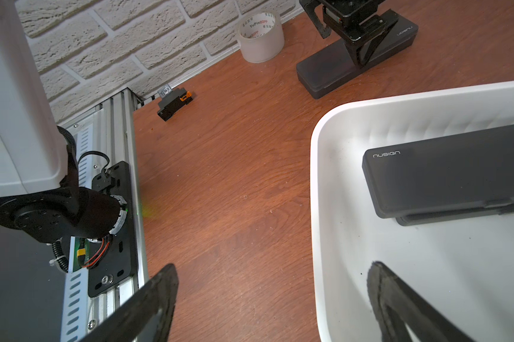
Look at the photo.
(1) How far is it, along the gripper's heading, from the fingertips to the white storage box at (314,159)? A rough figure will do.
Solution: ~5in.
